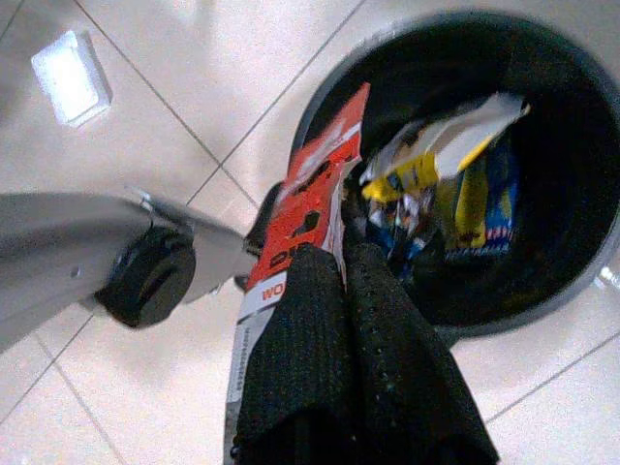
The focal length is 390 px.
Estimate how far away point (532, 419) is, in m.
0.533
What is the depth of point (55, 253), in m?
0.210
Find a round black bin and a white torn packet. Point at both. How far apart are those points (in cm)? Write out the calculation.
Round black bin: pixel (433, 63), depth ≈ 36.0 cm
White torn packet: pixel (70, 77), depth ≈ 70.9 cm
Offset across the image ≈ 58.0 cm
Depth offset = 70.9 − 36.0 = 34.9 cm
Distance = √(offset across the image² + depth offset²) = √(58.0² + 34.9²) = 67.7 cm
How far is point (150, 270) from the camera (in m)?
0.269
